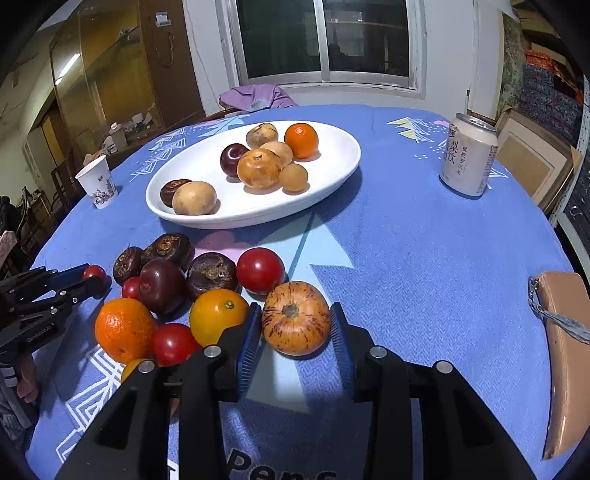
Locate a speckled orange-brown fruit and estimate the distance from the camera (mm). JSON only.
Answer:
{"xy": [296, 318], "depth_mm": 109}

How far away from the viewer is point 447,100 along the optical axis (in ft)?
2.888

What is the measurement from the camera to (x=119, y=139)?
0.905 metres

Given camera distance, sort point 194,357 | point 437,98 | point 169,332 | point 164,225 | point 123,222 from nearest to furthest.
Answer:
point 194,357, point 169,332, point 164,225, point 123,222, point 437,98

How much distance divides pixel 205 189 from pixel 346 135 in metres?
0.182

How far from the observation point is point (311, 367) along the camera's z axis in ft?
0.384

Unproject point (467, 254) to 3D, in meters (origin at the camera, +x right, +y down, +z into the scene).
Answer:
(0.147, 0.002, 0.155)

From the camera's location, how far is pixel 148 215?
246mm

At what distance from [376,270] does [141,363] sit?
15.2 centimetres

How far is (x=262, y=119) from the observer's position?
441 mm

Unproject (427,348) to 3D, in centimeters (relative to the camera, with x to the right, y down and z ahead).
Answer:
(8.0, 5.9, 11.3)

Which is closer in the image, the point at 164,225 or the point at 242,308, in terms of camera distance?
the point at 242,308

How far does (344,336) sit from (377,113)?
51.3 centimetres

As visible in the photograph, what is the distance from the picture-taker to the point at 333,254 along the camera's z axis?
0.173 metres

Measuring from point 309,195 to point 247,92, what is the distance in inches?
43.05

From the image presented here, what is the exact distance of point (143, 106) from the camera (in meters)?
1.080

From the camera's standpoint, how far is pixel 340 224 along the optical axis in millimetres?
194

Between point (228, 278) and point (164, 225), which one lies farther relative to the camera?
point (164, 225)
